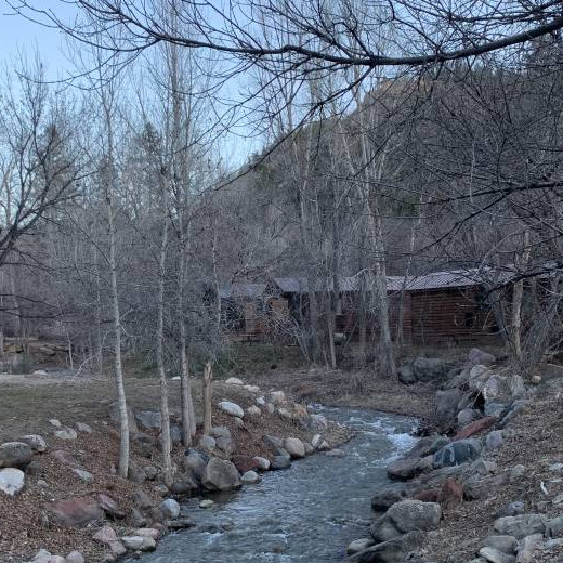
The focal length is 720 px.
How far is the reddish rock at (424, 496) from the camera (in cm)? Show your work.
Endpoints: (414, 495), (438, 496)
Real span ≈ 30.8 cm
Apparent span = √((438 - 414)² + (496 - 495)²) = 24 px
Distance from the camera = focal length × real span / apparent span = 720 × 30.8 / 24 = 924.0 cm
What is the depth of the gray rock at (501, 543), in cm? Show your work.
Endpoints: (481, 542), (515, 552)
Real span ≈ 29.8 cm
Apparent span = √((515 - 481)² + (552 - 542)²) = 35 px
Distance from the camera = focal length × real span / apparent span = 720 × 29.8 / 35 = 613.0 cm
